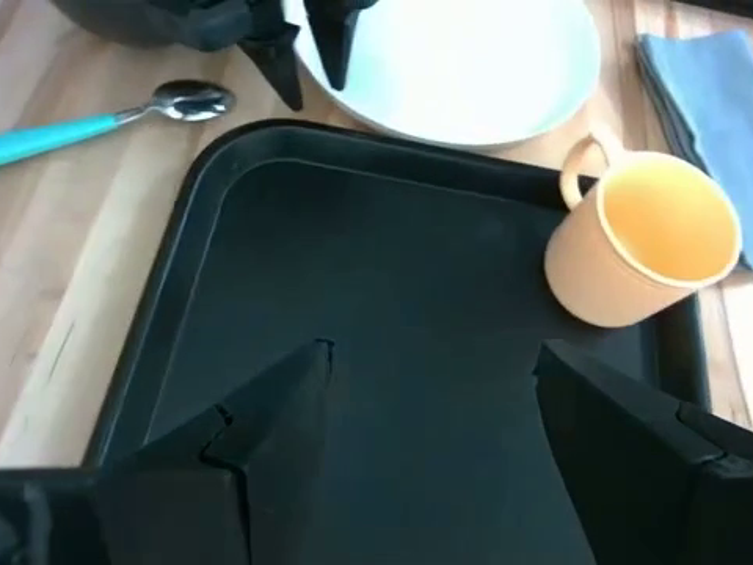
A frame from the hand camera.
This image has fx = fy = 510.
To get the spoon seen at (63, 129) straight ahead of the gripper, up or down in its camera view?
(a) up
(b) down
(a) up
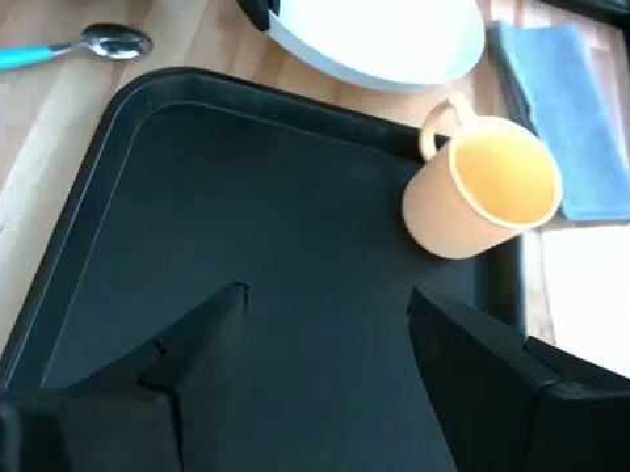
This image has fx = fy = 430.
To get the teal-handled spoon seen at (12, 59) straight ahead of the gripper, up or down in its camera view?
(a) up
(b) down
(a) up
